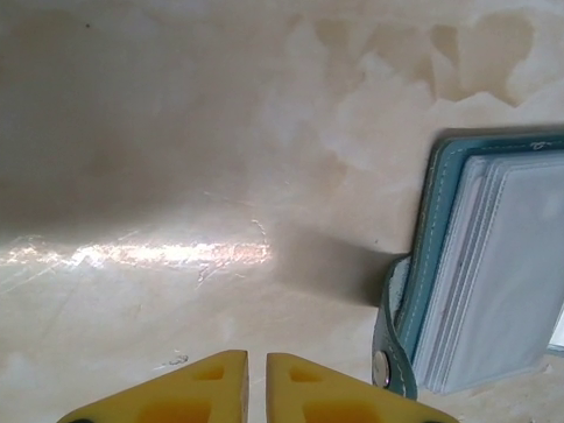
Q1. camera to the spot at pixel (x=262, y=404) distance pls
Answer in a sentence.
A1. The spot at pixel (x=262, y=404) has a depth from the camera of 163 mm.

Q2. At what distance from the camera does the spot at pixel (x=2, y=353) appear? Answer in a sentence.
A2. In camera coordinates, the spot at pixel (x=2, y=353) has a depth of 114 mm.

Q3. In this picture, how far from the camera is the spot at pixel (x=343, y=117)? Answer in a sentence.
A3. The z-distance from the camera to the spot at pixel (x=343, y=117) is 127 mm.

Q4. distance camera the spot at pixel (x=90, y=417)
Answer in a sentence.
A4. The camera is separated from the spot at pixel (x=90, y=417) by 65 mm.

Q5. Work out how far the spot at pixel (x=344, y=7) is from the camera's viewpoint. Answer in a sentence.
A5. Relative to the camera, the spot at pixel (x=344, y=7) sits at a depth of 114 mm.

Q6. Quick sanity check: the spot at pixel (x=281, y=413) more than 40 mm out from the camera? Yes or no?
A6. Yes

Q7. what depth is the spot at pixel (x=83, y=82) at
Answer in a sentence.
A7. The z-distance from the camera to the spot at pixel (x=83, y=82) is 96 mm.

Q8. what is distance between the spot at pixel (x=343, y=117) and the spot at pixel (x=344, y=7)
Answer in a sentence.
A8. The actual distance between the spot at pixel (x=343, y=117) and the spot at pixel (x=344, y=7) is close to 28 mm.

